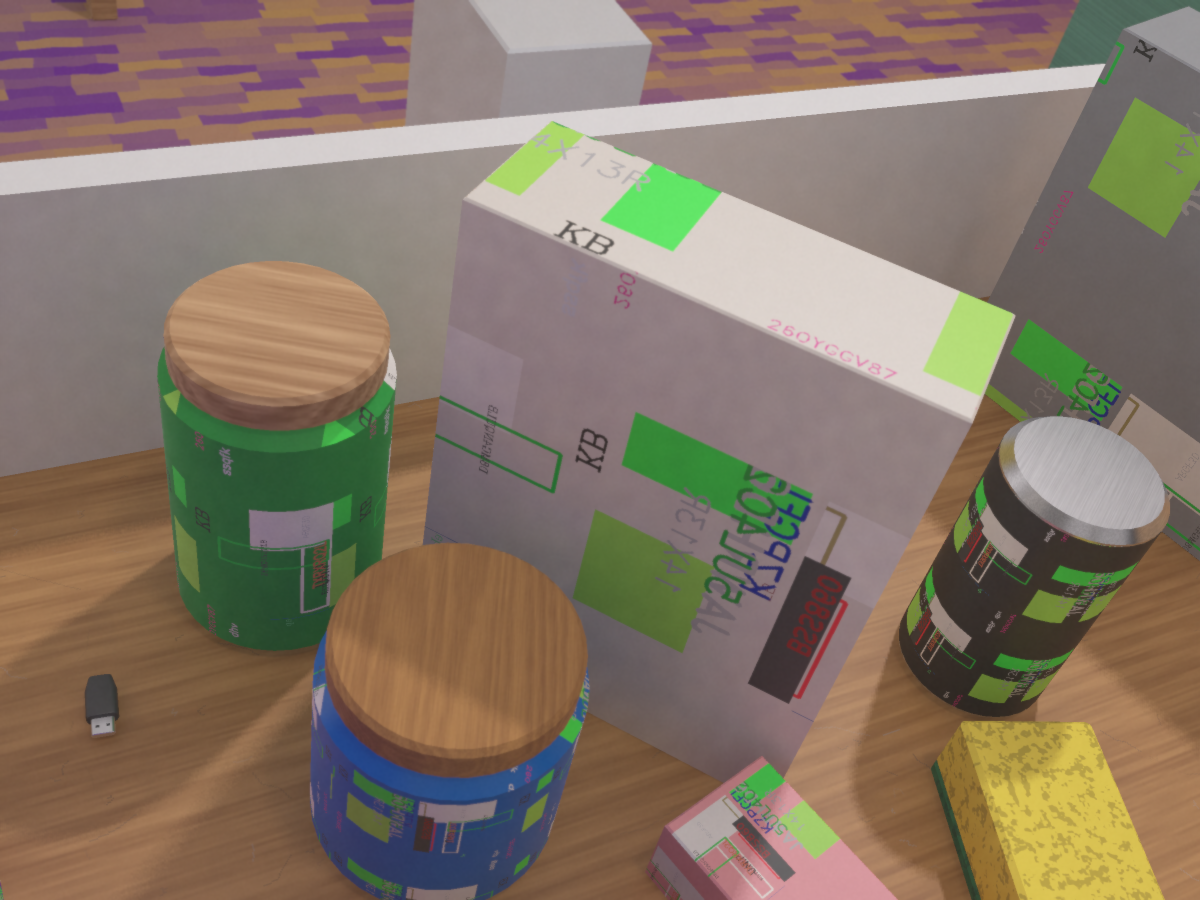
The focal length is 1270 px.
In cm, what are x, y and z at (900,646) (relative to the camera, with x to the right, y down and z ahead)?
(13.1, 8.6, 55.3)

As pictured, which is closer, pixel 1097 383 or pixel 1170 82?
pixel 1170 82

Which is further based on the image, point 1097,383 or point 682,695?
point 1097,383

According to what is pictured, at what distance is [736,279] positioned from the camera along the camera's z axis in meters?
0.371

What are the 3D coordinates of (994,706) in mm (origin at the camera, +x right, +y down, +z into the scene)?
(165, 107, 529)

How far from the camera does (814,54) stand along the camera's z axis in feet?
8.291

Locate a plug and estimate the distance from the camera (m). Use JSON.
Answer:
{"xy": [101, 705], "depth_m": 0.465}

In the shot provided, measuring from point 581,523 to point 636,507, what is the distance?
0.085 feet

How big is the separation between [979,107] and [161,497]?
43.6cm

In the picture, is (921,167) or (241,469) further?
(921,167)

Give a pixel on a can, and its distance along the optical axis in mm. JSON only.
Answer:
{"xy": [1031, 564], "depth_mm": 472}

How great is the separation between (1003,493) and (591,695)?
0.576 ft

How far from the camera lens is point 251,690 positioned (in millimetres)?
488

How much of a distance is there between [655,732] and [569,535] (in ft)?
0.324

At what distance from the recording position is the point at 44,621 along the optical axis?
1.619 feet

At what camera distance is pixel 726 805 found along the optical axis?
0.448 meters

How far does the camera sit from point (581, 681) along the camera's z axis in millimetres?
397

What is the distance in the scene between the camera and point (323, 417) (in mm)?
418

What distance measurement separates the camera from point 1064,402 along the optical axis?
65.7 cm
